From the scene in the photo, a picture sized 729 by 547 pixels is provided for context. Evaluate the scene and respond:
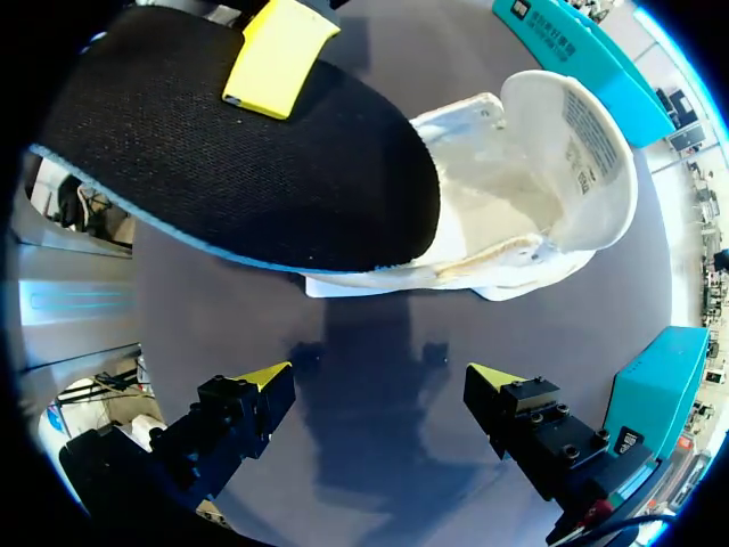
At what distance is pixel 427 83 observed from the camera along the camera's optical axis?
0.203m

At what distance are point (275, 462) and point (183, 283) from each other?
0.213 meters

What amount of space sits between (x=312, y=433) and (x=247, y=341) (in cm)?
10.7

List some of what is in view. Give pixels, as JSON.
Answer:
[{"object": "insole", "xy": [263, 160]}]

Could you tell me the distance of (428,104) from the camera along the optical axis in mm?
202

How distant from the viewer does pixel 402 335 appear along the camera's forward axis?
0.639 feet

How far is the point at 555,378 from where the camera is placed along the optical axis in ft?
0.657

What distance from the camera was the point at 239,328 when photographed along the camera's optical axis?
0.619 feet

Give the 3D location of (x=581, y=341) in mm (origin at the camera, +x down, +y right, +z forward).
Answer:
(72, 237, 203)

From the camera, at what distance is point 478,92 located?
205mm

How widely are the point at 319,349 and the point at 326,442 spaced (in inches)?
3.89

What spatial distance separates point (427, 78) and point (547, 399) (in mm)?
312

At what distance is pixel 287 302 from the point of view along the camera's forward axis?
191 mm

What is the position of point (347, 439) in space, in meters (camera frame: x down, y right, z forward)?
(0.151, -0.031, 0.190)

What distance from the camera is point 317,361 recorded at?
0.191 meters
